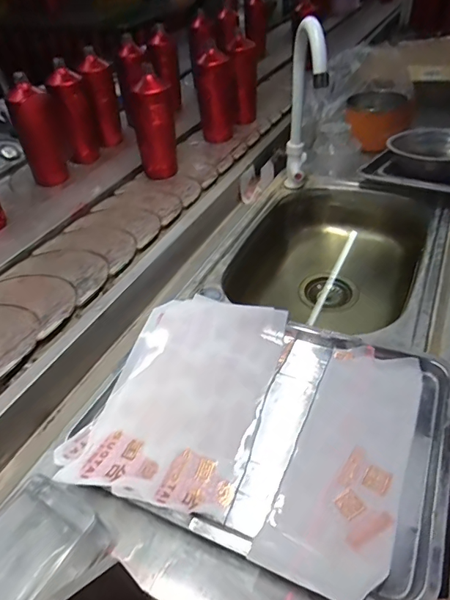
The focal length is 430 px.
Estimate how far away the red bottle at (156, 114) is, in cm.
86.6
